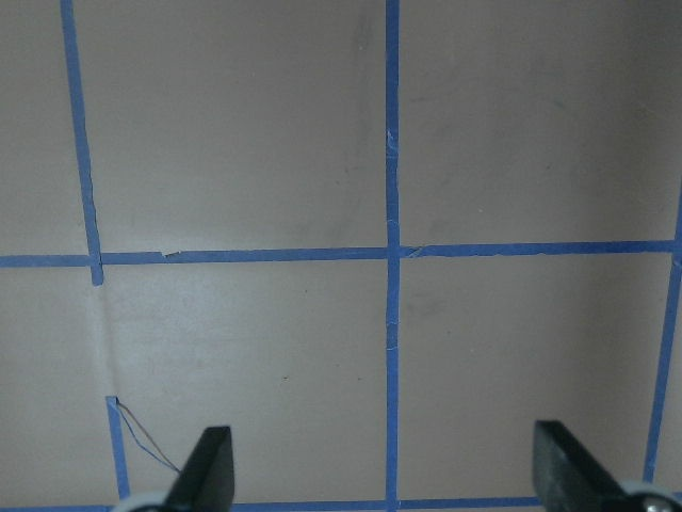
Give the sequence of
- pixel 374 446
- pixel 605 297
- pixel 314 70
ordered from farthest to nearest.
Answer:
pixel 374 446, pixel 605 297, pixel 314 70

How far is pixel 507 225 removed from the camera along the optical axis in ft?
1.327

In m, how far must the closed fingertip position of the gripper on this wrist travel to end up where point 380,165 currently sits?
0.268

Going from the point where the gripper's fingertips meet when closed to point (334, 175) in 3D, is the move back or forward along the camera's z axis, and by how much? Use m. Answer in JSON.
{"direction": "forward", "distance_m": 0.235}

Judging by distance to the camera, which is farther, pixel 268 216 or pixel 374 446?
pixel 374 446

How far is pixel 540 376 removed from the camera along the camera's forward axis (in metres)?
0.432

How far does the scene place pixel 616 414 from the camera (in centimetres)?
44.1

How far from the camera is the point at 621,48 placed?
1.235 feet

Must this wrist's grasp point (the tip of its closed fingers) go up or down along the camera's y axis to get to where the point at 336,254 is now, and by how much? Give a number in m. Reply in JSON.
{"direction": "up", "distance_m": 0.059}

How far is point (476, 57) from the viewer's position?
14.85 inches

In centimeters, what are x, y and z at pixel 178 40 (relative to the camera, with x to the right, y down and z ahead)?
(-12.4, -16.3, 37.3)

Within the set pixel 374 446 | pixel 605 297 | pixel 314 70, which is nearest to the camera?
pixel 314 70

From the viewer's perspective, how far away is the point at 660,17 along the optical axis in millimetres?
372

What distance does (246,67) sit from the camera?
37.8 centimetres

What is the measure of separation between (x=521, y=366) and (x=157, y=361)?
31.5 centimetres

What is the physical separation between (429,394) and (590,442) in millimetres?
155

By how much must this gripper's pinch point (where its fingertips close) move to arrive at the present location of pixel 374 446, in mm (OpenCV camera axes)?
(16, 113, 285)

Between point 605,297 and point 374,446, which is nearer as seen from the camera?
point 605,297

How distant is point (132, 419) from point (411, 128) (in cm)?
34.7

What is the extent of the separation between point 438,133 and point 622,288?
0.204 m

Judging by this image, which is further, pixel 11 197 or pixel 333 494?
pixel 333 494

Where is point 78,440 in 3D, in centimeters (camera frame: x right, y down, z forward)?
(-23.8, 16.5, 44.3)

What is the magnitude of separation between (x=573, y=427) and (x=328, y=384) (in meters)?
0.223

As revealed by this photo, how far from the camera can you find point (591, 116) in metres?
0.387

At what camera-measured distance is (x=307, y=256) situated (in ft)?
1.341

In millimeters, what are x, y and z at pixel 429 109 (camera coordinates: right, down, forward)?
(67, -114, 385)

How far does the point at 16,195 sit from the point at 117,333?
137 mm
